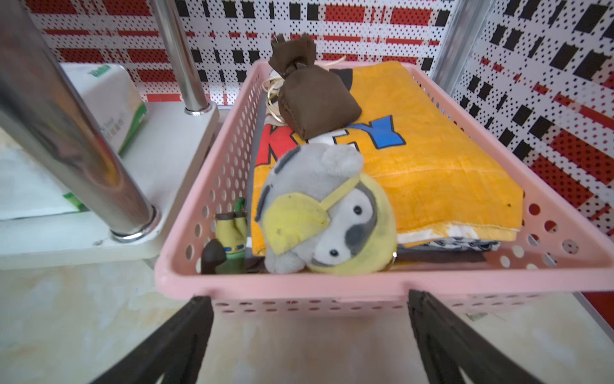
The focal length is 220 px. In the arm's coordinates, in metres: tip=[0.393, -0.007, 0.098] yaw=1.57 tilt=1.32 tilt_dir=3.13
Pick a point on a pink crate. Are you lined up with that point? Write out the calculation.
Pink crate: at (332, 286)
Where the gripper would land if it went straight down: (306, 364)
Error right in the picture ~ 0.011 m
Error up in the picture ~ 0.013 m
Picture right, in the arm's axes = (cos(yaw), sin(yaw)) = (cos(1.57), sin(1.57)) = (0.001, 1.000)
Picture up, in the arm's axes = (-sin(yaw), cos(yaw)) = (-1.000, 0.001)
Move = error right * picture right + error up * picture up = 0.011 * (0.001, 1.000) + 0.013 * (-1.000, 0.001) = (-0.013, 0.011) m
Target = tip + move = (0.393, -0.007) + (-0.013, 0.011) = (0.380, 0.004) m
Length of the move = sqrt((-0.013)**2 + 0.011**2) = 0.017 m
Lined up (within 0.02 m)? 0.017 < 0.02, so yes
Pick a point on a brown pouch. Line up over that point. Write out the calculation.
Brown pouch: at (316, 99)
Where the gripper would land if it went straight down: (306, 364)
Error right in the picture ~ 0.005 m
Error up in the picture ~ 0.171 m
Picture right, in the arm's axes = (cos(yaw), sin(yaw)) = (cos(1.57), sin(1.57)) = (0.001, 1.000)
Picture up, in the arm's axes = (-sin(yaw), cos(yaw)) = (-1.000, 0.001)
Move = error right * picture right + error up * picture up = 0.005 * (0.001, 1.000) + 0.171 * (-1.000, 0.001) = (-0.171, 0.005) m
Target = tip + move = (0.393, -0.007) + (-0.171, 0.005) = (0.222, -0.002) m
Length of the move = sqrt((-0.171)**2 + 0.005**2) = 0.171 m
Lined up before the move (within 0.02 m)? 0.171 >= 0.02, so no
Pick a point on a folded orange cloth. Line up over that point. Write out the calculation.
Folded orange cloth: at (432, 159)
Where the gripper would land if it went straight down: (306, 364)
Error right in the picture ~ 0.101 m
Error up in the picture ~ 0.112 m
Picture right, in the arm's axes = (cos(yaw), sin(yaw)) = (cos(1.57), sin(1.57)) = (0.001, 1.000)
Picture up, in the arm's axes = (-sin(yaw), cos(yaw)) = (-1.000, 0.001)
Move = error right * picture right + error up * picture up = 0.101 * (0.001, 1.000) + 0.112 * (-1.000, 0.001) = (-0.112, 0.101) m
Target = tip + move = (0.393, -0.007) + (-0.112, 0.101) = (0.281, 0.094) m
Length of the move = sqrt((-0.112)**2 + 0.101**2) = 0.151 m
Lined up before the move (within 0.02 m)? 0.151 >= 0.02, so no
